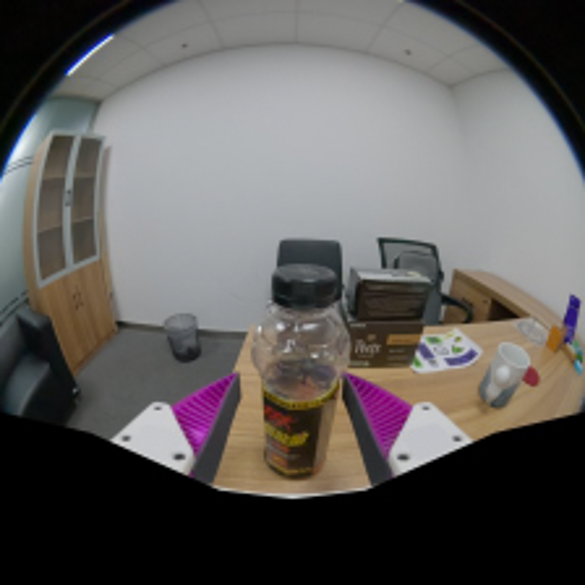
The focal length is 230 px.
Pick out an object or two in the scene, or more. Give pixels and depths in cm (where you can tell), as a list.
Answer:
- clear plastic bottle (301, 366)
- grey bin (181, 332): 146.3 cm
- small whitish cup (500, 382)
- wooden table (447, 390): 30.5 cm
- wooden cabinet (71, 223)

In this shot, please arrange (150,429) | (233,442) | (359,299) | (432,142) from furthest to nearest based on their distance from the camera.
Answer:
1. (432,142)
2. (359,299)
3. (233,442)
4. (150,429)

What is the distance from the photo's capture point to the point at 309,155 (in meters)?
1.366

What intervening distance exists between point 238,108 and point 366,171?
41.51 inches

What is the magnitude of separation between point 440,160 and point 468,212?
0.525m

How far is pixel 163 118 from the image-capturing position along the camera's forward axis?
3.895 feet

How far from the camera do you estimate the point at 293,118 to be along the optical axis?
1.265 metres

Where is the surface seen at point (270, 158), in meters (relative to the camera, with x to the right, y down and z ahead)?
(-0.163, -0.915, 1.372)

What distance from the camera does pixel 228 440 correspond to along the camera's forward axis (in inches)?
9.36

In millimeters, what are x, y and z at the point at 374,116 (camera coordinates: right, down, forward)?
(604, -1310, 1236)

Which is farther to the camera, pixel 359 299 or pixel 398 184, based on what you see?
pixel 398 184

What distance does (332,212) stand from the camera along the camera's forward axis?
4.941ft

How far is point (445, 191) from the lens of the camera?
1413mm

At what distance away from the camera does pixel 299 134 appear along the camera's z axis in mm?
1310

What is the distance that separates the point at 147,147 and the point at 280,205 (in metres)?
1.271

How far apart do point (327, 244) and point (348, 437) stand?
3.869 feet

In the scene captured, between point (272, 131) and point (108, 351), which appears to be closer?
point (272, 131)

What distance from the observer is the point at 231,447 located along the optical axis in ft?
0.743
